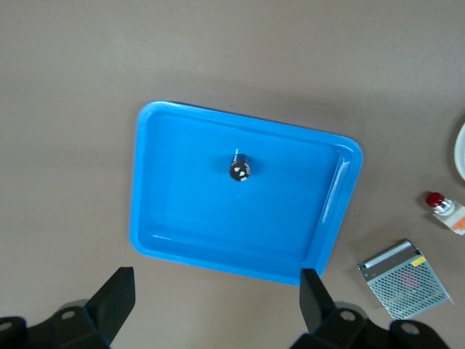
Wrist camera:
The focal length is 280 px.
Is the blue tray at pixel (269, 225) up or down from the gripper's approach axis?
down
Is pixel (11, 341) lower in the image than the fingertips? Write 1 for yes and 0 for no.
1
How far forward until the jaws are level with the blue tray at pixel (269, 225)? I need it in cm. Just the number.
31.5
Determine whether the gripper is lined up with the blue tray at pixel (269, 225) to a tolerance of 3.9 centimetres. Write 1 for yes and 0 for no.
0
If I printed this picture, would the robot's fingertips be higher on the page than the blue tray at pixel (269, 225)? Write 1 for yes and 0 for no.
0
